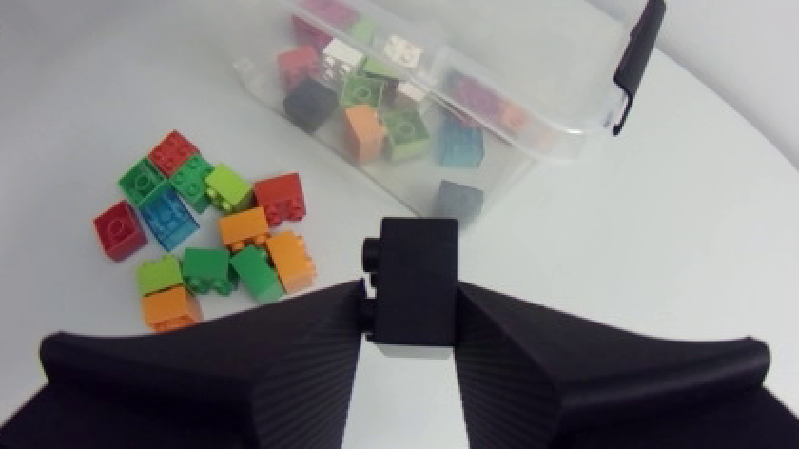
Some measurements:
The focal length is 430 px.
- I need the width of the black brick.
- That'd be about 20 mm.
- What does the black brick measure lengthwise?
- About 30 mm.
